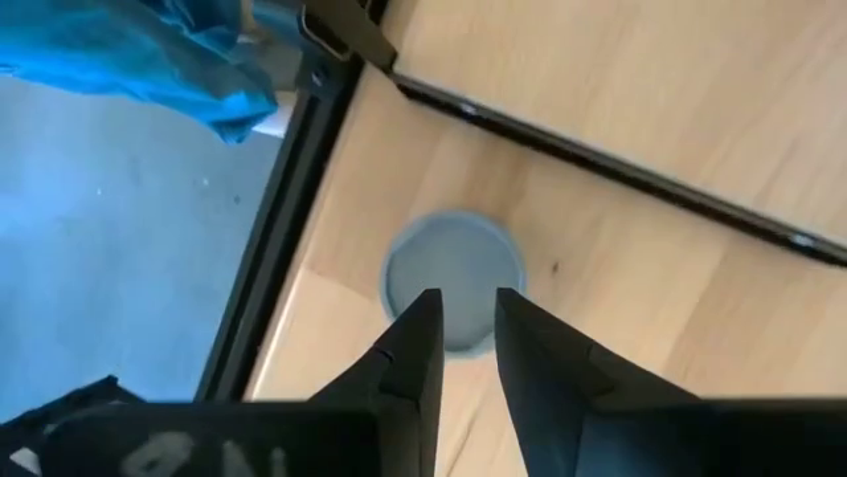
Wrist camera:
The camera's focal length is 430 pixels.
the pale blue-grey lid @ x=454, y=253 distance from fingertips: 7.6 cm
